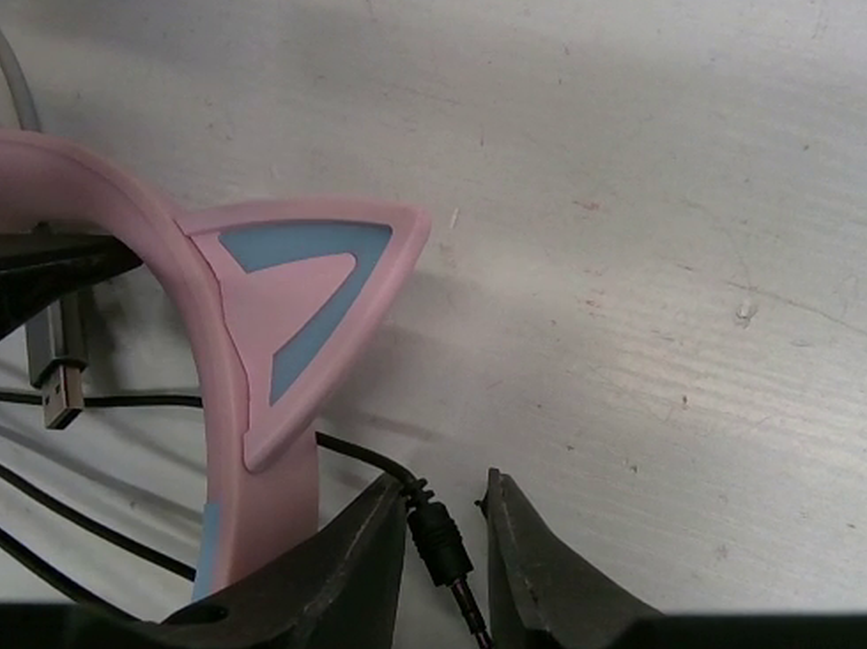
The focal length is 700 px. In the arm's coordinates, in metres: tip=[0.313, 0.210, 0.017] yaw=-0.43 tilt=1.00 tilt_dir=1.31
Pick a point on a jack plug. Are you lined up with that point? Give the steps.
Jack plug: at (452, 573)
Going straight down, the gripper lands at: (451, 492)
Error right in the picture ≈ 0.003 m
Error up in the picture ≈ -0.018 m
Picture right, in the arm's axes = (cos(yaw), sin(yaw)) = (cos(-0.43), sin(-0.43)) = (0.909, -0.417)
Picture up, in the arm's axes = (-sin(yaw), cos(yaw)) = (0.417, 0.909)
Move = error right * picture right + error up * picture up = 0.003 * (0.909, -0.417) + (-0.018) * (0.417, 0.909) = (-0.005, -0.018) m
Goal = tip + move = (0.313, 0.210) + (-0.005, -0.018) = (0.308, 0.192) m
Distance to move = sqrt((-0.005)^2 + (-0.018)^2) = 0.019 m
Lined up (within 0.02 m)? 0.019 < 0.02, so yes
